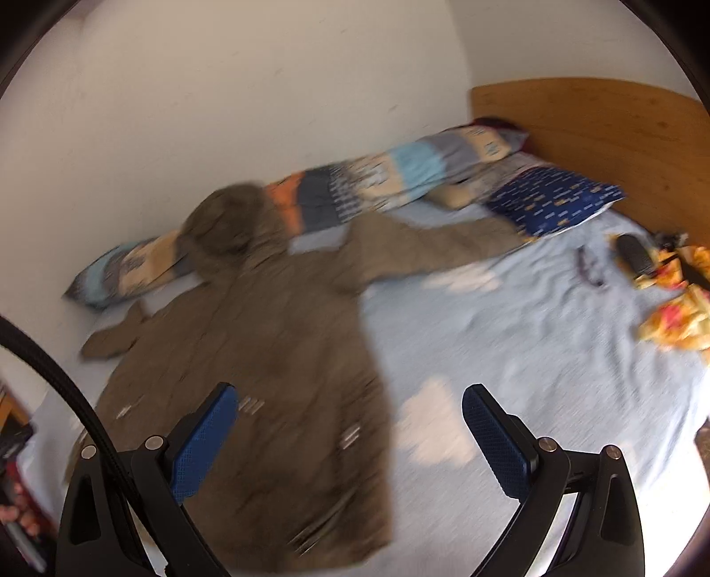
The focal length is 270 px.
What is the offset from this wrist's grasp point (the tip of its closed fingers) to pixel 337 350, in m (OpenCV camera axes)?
(-0.014, 0.017, 0.184)

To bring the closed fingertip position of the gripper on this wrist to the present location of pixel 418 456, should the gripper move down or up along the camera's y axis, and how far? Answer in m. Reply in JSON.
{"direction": "down", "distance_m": 0.113}

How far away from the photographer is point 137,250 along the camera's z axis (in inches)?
30.11

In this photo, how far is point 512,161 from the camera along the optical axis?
2.068 feet

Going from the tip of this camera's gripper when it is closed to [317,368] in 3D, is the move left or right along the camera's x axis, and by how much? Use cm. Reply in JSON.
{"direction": "left", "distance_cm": 3.6}

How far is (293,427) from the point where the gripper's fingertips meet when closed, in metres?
0.148

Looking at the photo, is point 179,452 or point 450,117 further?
point 450,117

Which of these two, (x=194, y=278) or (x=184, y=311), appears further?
(x=194, y=278)

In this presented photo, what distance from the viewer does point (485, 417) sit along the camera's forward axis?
0.279 feet

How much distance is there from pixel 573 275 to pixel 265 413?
0.497 meters

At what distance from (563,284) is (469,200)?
43.0cm

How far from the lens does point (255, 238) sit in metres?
0.605

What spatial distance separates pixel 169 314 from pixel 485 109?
1372 millimetres

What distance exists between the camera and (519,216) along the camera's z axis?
50.4cm

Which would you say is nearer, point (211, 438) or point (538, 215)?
point (211, 438)

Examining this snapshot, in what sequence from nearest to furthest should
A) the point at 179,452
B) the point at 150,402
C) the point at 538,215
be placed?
the point at 179,452 → the point at 150,402 → the point at 538,215

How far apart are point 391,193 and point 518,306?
51.0 cm

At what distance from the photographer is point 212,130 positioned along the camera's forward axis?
918 millimetres

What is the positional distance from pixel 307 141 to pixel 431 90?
0.619 meters

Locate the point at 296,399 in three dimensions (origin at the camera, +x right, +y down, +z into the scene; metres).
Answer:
(-0.054, 0.098, 0.266)

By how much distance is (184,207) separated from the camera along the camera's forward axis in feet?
3.579

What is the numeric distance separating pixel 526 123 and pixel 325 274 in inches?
36.74

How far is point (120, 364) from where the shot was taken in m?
0.370

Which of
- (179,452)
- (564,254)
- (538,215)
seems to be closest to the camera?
(179,452)

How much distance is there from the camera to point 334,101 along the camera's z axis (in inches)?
36.66

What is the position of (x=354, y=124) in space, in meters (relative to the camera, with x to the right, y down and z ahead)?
(0.023, -0.774, 1.001)

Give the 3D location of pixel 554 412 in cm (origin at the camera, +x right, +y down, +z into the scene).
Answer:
(22.0, 11.6, 21.5)
